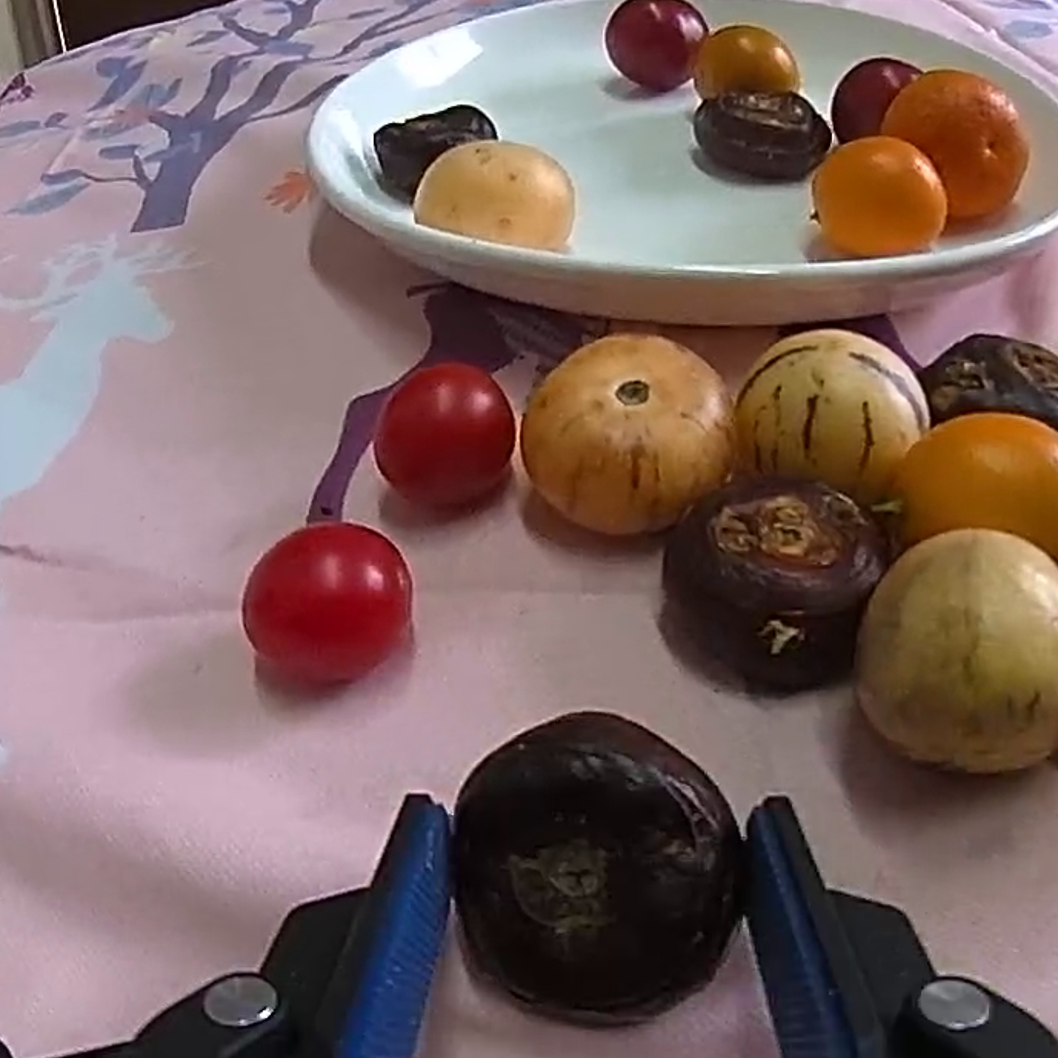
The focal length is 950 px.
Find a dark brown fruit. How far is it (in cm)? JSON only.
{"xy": [594, 846], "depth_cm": 11.5}
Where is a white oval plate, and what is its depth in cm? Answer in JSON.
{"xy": [663, 200], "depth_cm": 27.7}
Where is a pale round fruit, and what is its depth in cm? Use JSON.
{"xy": [509, 194], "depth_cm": 22.3}
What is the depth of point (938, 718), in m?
0.13
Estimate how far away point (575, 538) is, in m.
0.19
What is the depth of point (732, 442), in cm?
18.4
